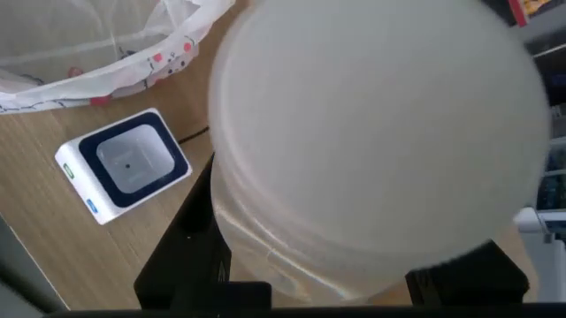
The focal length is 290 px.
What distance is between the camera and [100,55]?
376mm

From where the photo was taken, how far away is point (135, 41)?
0.41 m

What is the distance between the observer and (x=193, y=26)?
1.220ft

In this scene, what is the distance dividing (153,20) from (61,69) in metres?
0.14

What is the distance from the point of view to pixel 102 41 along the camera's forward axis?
0.38 m

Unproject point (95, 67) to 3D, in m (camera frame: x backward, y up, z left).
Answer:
(-0.371, 0.116, 0.243)

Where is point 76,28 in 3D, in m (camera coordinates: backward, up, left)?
(-0.364, 0.164, 0.264)

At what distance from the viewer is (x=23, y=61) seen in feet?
1.07

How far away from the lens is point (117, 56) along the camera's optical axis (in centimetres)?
38.8

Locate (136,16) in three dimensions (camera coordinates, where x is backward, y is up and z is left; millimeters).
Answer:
(-410, 203, 210)

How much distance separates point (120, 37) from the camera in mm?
395

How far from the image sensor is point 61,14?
35.6cm

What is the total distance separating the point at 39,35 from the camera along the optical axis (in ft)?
1.11
